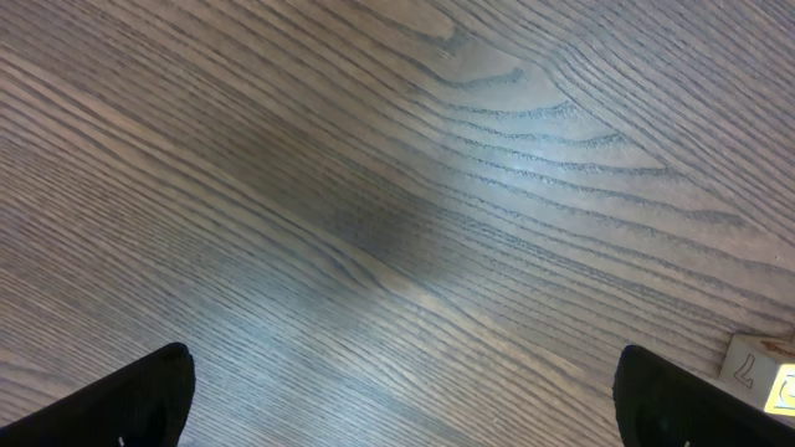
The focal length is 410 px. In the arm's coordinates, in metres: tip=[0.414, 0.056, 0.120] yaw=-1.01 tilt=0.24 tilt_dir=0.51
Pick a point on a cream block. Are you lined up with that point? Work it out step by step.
Cream block: pixel (758, 370)
Going straight down, the gripper lands at: (394, 235)
Error right in the picture ≈ 0.194 m
Error up in the picture ≈ -0.067 m
Picture right, in the arm's axes = (cos(yaw), sin(yaw)) = (cos(-1.01), sin(-1.01)) = (0.532, -0.847)
Picture up, in the arm's axes = (-sin(yaw), cos(yaw)) = (0.847, 0.532)
Move = error right × picture right + error up × picture up = 0.194 × (0.532, -0.847) + (-0.067) × (0.847, 0.532) = (0.046, -0.200) m
Target = tip + move = (0.414, 0.056) + (0.046, -0.200) = (0.460, -0.144) m
Length of the move = √(0.046² + (-0.200)²) = 0.205 m
Lined up (within 0.02 m)? 0.205 ≥ 0.02, so no
